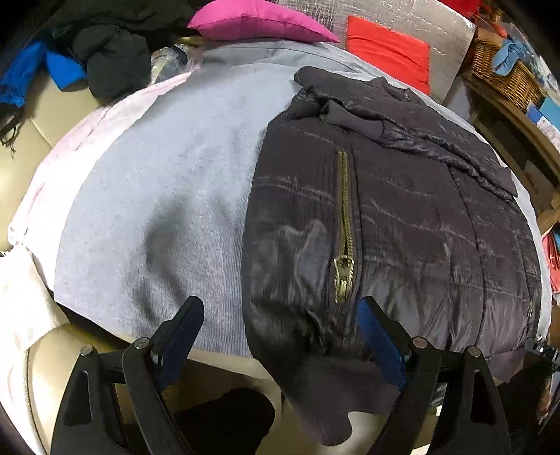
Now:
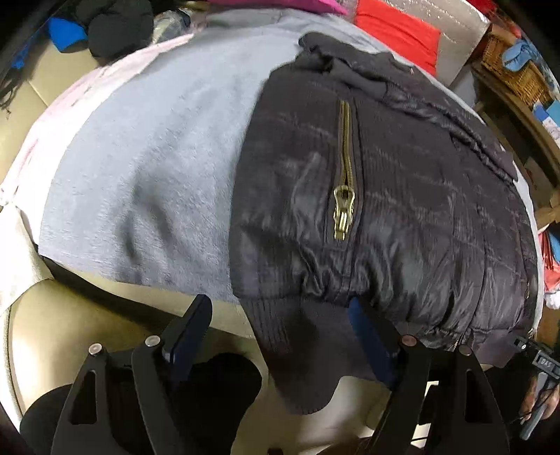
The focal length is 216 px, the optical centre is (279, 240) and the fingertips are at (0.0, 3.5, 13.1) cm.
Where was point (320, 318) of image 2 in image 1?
[327, 367]
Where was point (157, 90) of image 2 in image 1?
[159, 140]
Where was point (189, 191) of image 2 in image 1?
[199, 259]
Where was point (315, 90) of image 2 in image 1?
[312, 143]
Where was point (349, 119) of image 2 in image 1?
[347, 173]
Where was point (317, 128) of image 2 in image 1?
[316, 191]
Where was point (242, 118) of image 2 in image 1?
[243, 180]
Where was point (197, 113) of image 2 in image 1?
[199, 172]
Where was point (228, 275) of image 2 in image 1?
[242, 337]
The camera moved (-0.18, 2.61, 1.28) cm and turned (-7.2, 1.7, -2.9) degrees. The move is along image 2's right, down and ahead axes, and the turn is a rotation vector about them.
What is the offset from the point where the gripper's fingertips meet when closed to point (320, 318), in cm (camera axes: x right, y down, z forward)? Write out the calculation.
Match in image 1: (327, 367)
Lens distortion: too large to triangulate
Estimated depth ≈ 12.0 cm
Right of the camera ≈ 2.5 cm
Down from the camera ≈ 4.7 cm
Offset = (right, down, depth) − fingertips = (2.5, 4.7, 12.0) − (0.0, 3.5, 13.1) = (2.5, 1.2, -1.1) cm
Would the fingertips close on that exact spot? maybe
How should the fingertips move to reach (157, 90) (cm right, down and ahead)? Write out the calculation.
Match in image 1: (159, 140)
Lens distortion: too large to triangulate
Estimated depth ≈ 17.8 cm
Right of the camera ≈ -14.4 cm
Down from the camera ≈ -17.7 cm
Offset = (right, down, depth) − fingertips = (-14.4, -17.7, 17.8) − (0.0, 3.5, 13.1) = (-14.4, -21.2, 4.7) cm
Would the fingertips close on that exact spot? no
